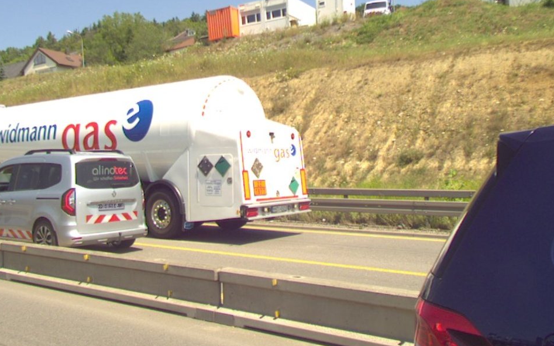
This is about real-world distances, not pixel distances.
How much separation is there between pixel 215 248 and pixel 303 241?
1.87 m

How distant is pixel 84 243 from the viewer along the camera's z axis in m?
9.01

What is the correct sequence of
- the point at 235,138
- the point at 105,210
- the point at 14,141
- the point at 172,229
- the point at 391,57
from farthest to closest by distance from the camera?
1. the point at 391,57
2. the point at 14,141
3. the point at 235,138
4. the point at 172,229
5. the point at 105,210

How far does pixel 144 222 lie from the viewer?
9471 millimetres

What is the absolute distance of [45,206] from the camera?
9.54 metres

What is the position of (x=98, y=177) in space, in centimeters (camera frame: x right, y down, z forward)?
(-276, 7, 884)

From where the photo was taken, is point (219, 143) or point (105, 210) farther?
point (219, 143)

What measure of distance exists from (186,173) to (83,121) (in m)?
3.46

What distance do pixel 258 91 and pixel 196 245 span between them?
3.31m

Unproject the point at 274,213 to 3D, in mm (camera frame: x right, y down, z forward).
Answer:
(-58, 733, 10863)

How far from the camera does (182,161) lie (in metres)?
12.0

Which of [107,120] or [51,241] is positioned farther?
[107,120]

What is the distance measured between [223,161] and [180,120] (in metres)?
1.36

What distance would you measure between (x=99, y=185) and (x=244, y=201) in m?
3.03

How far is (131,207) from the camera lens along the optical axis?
9191mm

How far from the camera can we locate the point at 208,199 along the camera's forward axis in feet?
37.6

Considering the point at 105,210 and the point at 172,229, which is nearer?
the point at 105,210

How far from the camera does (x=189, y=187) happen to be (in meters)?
11.7

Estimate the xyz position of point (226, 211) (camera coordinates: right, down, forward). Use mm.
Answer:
(-986, 730, 11218)

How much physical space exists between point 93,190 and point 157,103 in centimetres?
396

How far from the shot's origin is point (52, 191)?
30.9 feet

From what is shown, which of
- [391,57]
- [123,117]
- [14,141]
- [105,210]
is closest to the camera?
[105,210]

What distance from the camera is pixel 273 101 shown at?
12.3 meters
